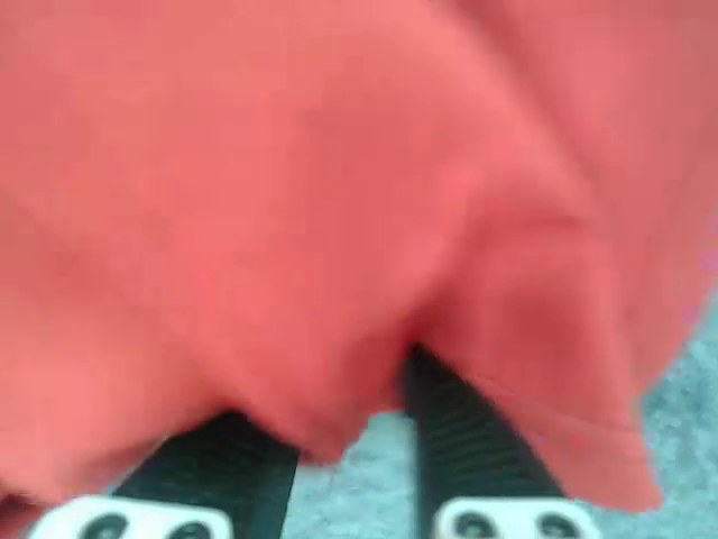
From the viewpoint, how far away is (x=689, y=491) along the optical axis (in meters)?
0.139

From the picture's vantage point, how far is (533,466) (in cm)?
8.8

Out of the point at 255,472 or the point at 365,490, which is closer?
the point at 255,472

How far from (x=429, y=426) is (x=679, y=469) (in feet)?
0.274

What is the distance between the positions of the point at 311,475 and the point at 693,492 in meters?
0.106

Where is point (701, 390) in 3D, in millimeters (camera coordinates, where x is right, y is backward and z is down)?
(81, -123, 29)

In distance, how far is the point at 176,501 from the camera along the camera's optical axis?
7.9 cm

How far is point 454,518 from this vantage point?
0.076 metres

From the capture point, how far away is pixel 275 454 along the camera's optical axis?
0.308 feet

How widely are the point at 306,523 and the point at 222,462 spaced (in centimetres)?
7.1

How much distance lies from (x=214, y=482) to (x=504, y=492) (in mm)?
47

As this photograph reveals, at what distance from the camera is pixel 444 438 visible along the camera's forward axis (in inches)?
3.70

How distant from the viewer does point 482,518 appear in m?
0.076

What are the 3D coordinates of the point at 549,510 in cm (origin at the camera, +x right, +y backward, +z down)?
(2.7, -7.6, 3.6)

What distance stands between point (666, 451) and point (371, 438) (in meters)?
0.077

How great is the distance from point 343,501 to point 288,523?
0.018 m

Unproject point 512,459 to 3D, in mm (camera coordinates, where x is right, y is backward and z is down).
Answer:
(25, -89, 33)

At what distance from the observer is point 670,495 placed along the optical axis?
140 millimetres

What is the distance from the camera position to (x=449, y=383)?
0.113m
